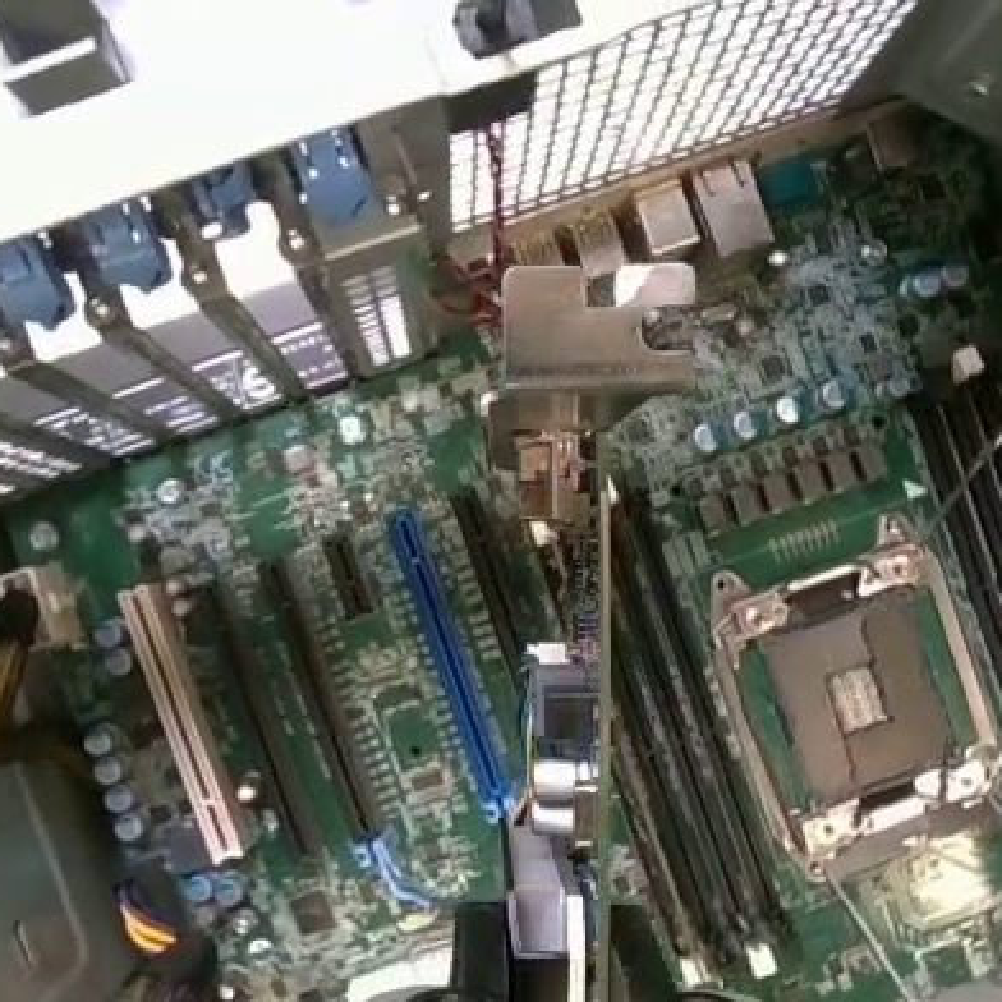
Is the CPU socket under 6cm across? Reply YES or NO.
NO
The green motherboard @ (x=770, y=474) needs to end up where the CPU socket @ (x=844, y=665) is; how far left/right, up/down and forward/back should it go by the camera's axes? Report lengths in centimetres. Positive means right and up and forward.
(2.4, -5.9, 0.2)
